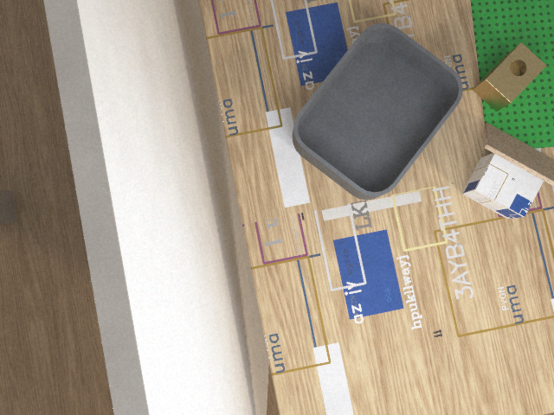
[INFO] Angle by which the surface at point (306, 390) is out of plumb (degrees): 90
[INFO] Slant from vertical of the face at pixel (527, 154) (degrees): 42
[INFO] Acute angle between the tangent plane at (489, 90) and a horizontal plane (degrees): 89
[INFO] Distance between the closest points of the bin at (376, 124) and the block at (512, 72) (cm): 4
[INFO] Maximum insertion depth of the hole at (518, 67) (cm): 2
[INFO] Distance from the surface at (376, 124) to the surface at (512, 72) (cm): 23
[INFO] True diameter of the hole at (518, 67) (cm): 3
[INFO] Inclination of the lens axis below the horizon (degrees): 86
